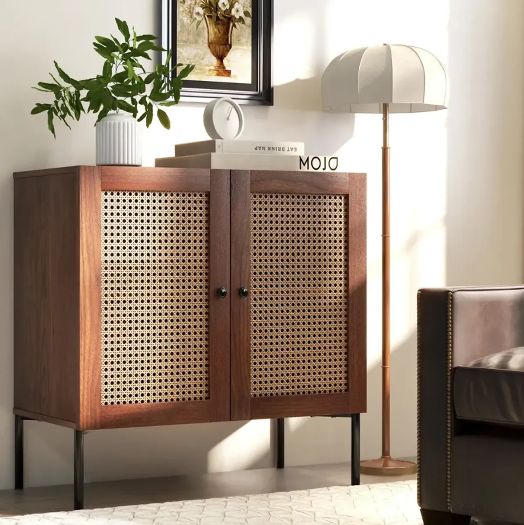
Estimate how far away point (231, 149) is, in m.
4.448
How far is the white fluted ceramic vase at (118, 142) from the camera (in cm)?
421.7
